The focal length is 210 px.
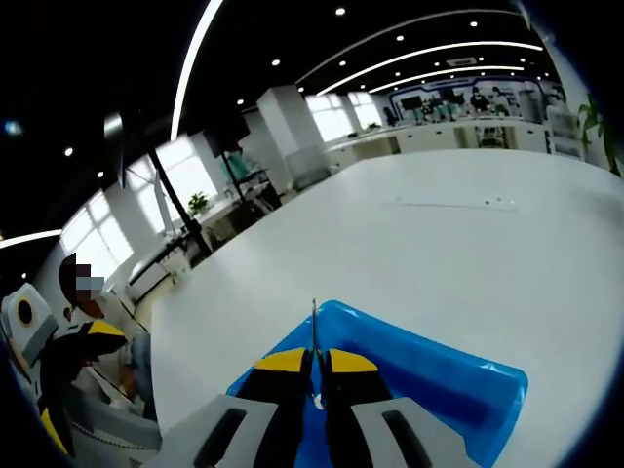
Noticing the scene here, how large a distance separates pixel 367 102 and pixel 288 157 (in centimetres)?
507.2

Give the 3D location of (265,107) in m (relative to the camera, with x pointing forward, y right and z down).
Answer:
(3.380, -0.995, -2.893)

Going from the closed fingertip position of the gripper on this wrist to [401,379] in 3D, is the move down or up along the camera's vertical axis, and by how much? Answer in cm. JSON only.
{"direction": "down", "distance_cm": 3.9}

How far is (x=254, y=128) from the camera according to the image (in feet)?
12.964

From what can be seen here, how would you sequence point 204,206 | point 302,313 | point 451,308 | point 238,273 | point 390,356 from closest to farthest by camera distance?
point 390,356, point 451,308, point 302,313, point 238,273, point 204,206

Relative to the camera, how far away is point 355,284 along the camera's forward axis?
255mm

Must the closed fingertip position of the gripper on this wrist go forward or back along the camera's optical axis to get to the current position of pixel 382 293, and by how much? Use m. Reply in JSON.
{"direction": "forward", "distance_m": 0.096}

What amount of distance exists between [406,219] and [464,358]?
0.960 feet

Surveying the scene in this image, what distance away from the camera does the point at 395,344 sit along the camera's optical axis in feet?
0.403

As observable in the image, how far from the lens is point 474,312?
5.71 inches

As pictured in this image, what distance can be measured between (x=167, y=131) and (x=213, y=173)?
1.410 meters

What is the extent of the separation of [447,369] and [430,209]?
317 millimetres

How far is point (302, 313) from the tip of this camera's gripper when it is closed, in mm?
122

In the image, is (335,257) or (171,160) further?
(171,160)

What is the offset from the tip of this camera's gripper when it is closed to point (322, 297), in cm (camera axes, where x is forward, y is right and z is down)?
(13.3, 0.6, 0.0)

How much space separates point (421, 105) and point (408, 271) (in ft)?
18.306

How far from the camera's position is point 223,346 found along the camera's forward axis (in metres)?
0.239

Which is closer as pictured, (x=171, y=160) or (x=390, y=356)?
(x=390, y=356)

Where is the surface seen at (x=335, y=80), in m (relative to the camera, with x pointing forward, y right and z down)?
(3.895, 0.540, -4.300)

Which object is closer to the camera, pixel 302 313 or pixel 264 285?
pixel 302 313

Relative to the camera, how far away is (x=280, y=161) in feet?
14.393

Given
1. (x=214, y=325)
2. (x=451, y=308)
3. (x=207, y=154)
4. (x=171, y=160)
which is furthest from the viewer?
(x=207, y=154)

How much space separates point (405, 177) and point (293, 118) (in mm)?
3717

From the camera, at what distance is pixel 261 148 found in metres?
4.120

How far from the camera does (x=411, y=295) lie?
0.658 feet

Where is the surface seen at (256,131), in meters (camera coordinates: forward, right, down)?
(3.984, -1.308, -2.693)

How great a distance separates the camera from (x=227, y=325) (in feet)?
0.910
